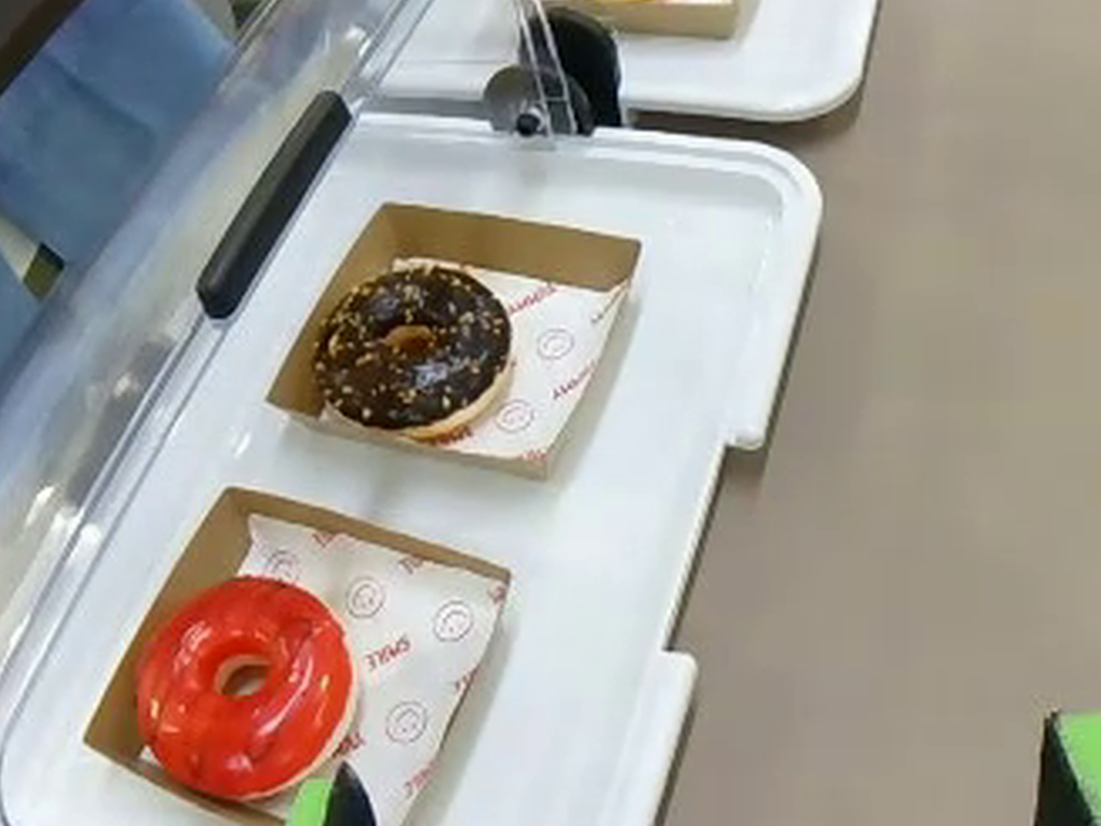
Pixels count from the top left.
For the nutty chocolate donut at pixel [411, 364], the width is 8.9 cm.
